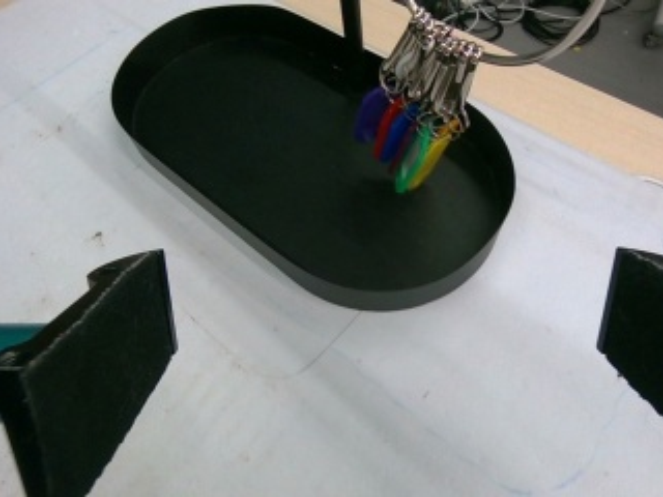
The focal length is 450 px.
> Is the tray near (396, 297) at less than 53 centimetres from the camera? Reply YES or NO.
YES.
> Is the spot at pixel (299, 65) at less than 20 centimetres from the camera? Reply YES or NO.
NO.
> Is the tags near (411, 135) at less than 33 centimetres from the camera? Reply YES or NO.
YES.
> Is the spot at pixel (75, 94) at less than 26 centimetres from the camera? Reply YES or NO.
NO.
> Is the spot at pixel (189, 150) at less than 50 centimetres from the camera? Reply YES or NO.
YES.
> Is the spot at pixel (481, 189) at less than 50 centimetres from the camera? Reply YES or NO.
YES.
